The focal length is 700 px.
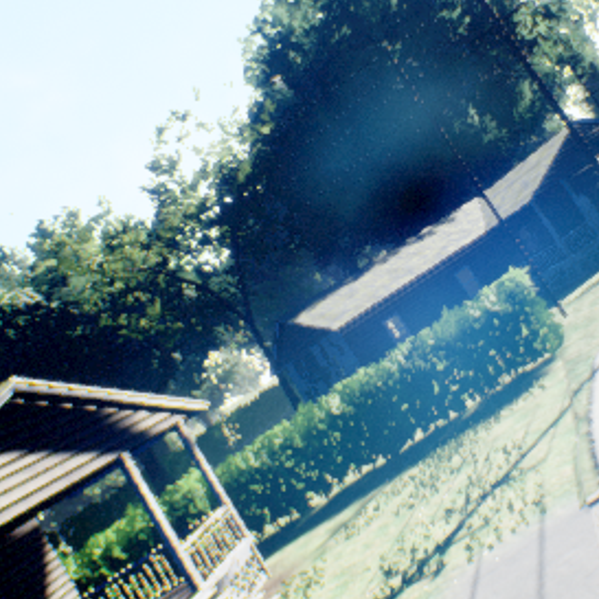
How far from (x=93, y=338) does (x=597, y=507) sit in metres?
61.9

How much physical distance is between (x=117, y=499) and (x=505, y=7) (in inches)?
2382

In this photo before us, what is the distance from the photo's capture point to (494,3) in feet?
191

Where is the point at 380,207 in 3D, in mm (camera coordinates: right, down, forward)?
(5856, -6577, 48375)

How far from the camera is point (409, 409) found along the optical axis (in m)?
21.2

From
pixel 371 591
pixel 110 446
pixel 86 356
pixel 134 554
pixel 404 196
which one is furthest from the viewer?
pixel 86 356

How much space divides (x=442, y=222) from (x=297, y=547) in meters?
26.1

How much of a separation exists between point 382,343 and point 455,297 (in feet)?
15.8

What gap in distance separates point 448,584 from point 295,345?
29.2 meters

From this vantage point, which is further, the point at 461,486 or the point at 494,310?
the point at 494,310

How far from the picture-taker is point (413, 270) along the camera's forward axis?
35156mm

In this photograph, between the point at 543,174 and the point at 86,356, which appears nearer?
the point at 543,174

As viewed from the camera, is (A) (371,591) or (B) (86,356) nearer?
(A) (371,591)

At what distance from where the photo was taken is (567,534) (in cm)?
962

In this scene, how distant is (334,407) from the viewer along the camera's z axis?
875 inches

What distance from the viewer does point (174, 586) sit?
20053mm

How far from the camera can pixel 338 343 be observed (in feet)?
113

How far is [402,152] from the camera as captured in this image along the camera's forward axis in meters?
48.6

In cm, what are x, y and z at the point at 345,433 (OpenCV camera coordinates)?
(158, 392, 2217)

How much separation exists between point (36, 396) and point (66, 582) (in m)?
7.63

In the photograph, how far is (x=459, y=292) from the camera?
36019mm

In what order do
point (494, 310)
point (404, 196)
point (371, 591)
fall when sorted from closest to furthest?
point (371, 591) < point (494, 310) < point (404, 196)

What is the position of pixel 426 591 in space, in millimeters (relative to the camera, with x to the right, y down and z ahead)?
(2039, 4360, 11252)
